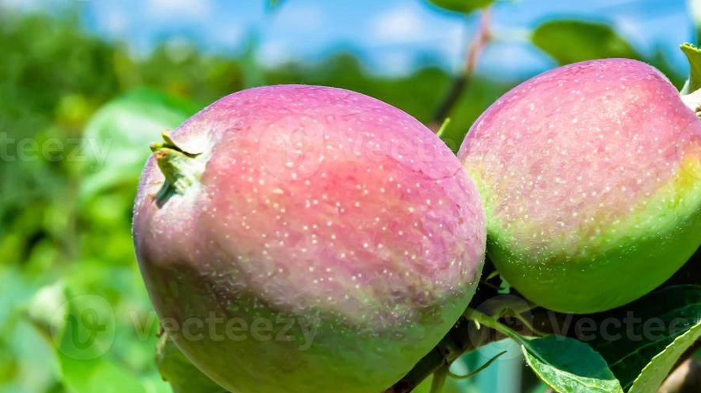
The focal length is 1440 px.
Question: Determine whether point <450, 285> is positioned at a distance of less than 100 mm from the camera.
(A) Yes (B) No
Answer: B

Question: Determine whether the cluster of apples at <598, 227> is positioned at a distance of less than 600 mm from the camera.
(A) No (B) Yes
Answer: B

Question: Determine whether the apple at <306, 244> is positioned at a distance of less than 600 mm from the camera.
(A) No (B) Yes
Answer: B

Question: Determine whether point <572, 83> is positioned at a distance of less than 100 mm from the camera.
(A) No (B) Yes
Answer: A

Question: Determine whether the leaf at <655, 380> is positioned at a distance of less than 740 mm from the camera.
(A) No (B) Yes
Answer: B

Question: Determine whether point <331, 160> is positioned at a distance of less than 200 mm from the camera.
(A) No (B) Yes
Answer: A

